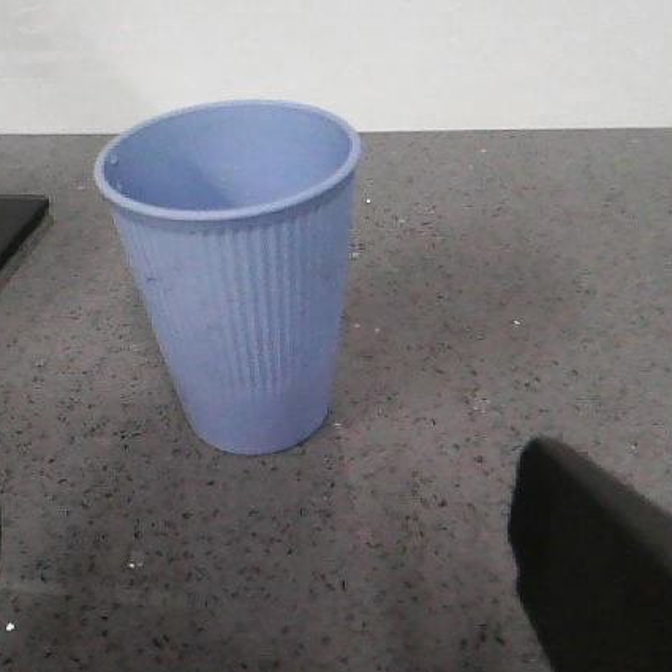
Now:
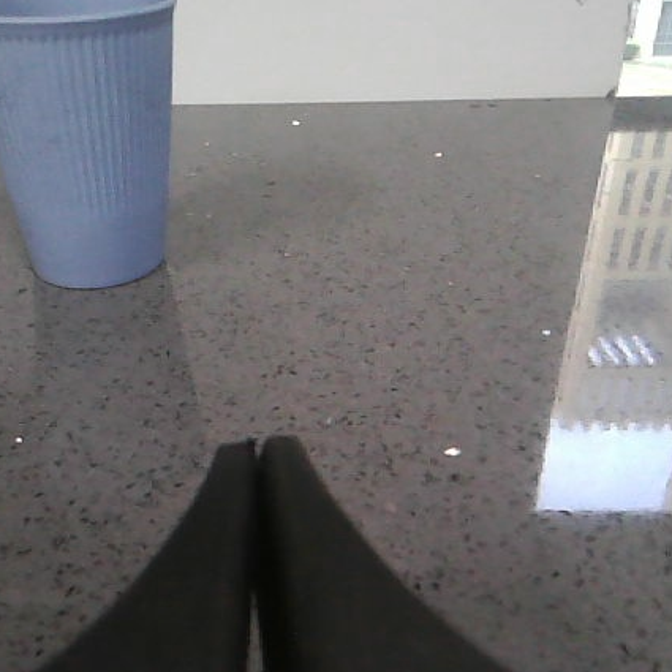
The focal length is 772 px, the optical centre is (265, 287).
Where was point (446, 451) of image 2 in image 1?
out of view
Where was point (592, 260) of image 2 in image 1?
out of view
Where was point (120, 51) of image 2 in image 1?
[296, 238]
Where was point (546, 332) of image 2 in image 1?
out of view
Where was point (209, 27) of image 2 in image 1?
[373, 50]
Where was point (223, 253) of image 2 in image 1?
[399, 401]
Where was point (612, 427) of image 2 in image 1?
out of view
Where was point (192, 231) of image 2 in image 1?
[360, 357]
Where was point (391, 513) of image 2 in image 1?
out of view
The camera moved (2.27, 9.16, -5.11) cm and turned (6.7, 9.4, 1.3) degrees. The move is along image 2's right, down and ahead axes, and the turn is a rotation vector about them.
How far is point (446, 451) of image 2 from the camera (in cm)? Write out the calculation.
Match in image 1: out of view, so can't triangulate
Depth: about 22.5 cm
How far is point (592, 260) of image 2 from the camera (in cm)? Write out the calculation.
Match in image 1: out of view, so can't triangulate
Depth: about 33.1 cm
